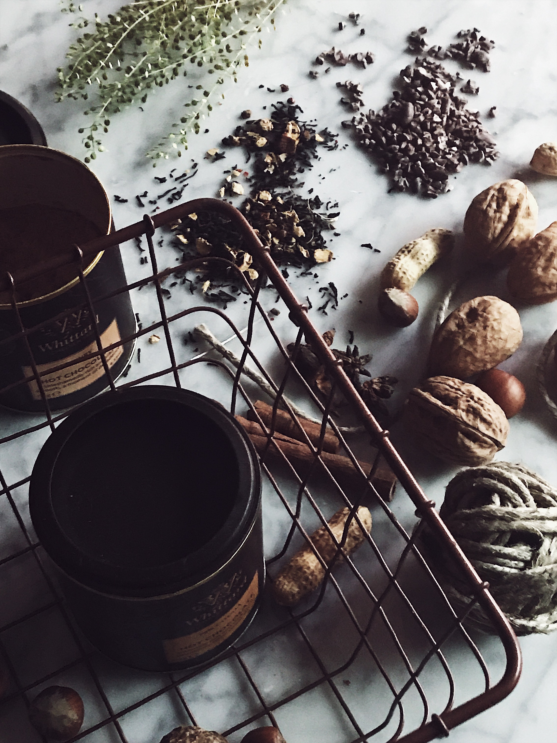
Depth reading at the pile of tea leaves at (263, 204), in centimeters? A rough figure will do. Answer: 54 centimetres
Please report the distance between the lens and the cracked walnut shell at (456, 421). Measure in centimeters. A rough figure will do. Answer: 46 centimetres
How far away from the viewer does the cinnamon stick at (328, 460) sit, in centimeters? A rough figure will do. Answer: 48 centimetres
I'd like to know which is nearer the camera: pixel (334, 259) or pixel (153, 394). Answer: pixel (153, 394)
